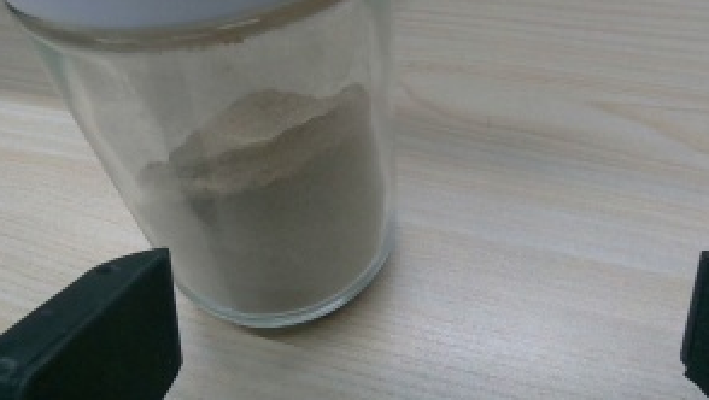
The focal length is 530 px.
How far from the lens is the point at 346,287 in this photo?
14.2 centimetres

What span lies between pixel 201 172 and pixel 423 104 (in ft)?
0.413

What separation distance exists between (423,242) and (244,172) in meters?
0.080

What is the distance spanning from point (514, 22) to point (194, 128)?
0.196 m

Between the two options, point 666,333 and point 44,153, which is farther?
point 44,153

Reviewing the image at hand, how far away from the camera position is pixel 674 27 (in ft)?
0.779

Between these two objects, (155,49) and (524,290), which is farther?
(524,290)

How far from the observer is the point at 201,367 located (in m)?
0.145

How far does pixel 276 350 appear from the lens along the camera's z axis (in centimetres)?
14.7

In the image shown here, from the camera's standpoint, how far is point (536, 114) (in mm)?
202

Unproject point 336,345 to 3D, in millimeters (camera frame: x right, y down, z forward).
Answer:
(-5, 41, 146)

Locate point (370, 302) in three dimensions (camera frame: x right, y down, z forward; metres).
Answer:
(0.005, 0.031, 0.155)

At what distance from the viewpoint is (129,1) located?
0.251 ft

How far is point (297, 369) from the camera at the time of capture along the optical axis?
0.142 meters

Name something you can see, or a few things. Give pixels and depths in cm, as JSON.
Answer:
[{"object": "tan-powder jar", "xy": [256, 181], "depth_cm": 10.5}]

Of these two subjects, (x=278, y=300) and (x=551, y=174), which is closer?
(x=278, y=300)

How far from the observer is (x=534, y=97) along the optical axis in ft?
0.679

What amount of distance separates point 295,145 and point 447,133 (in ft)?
0.357
